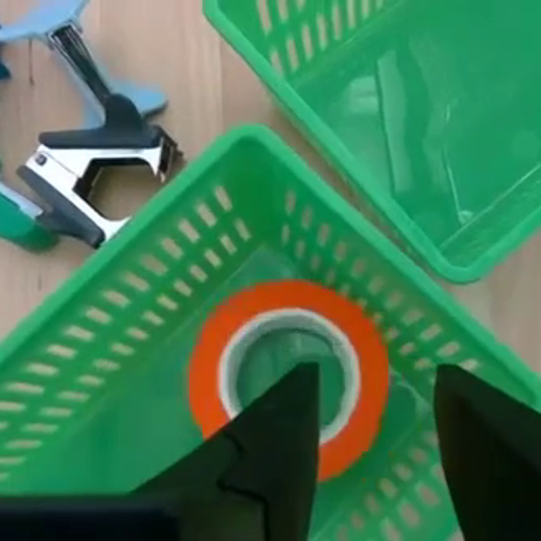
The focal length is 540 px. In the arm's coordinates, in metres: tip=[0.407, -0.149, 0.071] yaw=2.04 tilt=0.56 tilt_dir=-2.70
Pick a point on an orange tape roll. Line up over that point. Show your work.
Orange tape roll: at (372, 369)
Where the gripper would land: (364, 395)
Error right in the picture ≈ 0.003 m
Error up in the picture ≈ 0.008 m
Picture right, in the arm's axes = (cos(yaw), sin(yaw)) = (cos(2.04), sin(2.04)) = (-0.452, 0.892)
Picture up, in the arm's axes = (-sin(yaw), cos(yaw)) = (-0.892, -0.452)
Move = error right × picture right + error up × picture up = 0.003 × (-0.452, 0.892) + 0.008 × (-0.892, -0.452) = (-0.008, -0.001) m
Goal = tip + move = (0.407, -0.149) + (-0.008, -0.001) = (0.399, -0.150) m
Length of the move = √((-0.008)² + (-0.001)²) = 0.008 m
Already lined up (within 0.02 m)? 0.008 < 0.02, so yes
